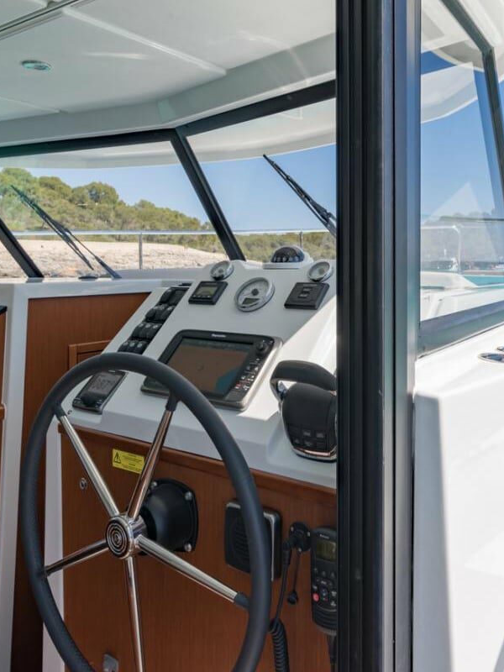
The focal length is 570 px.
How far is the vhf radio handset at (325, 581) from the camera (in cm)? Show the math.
Endpoints: (324, 527), (324, 633)
True size: about 16.4 cm
Size in the image = 633 - 527 = 106 px
Depth = focal length * true size / size in the image = 570 * 16.4 / 106 = 88.2 cm
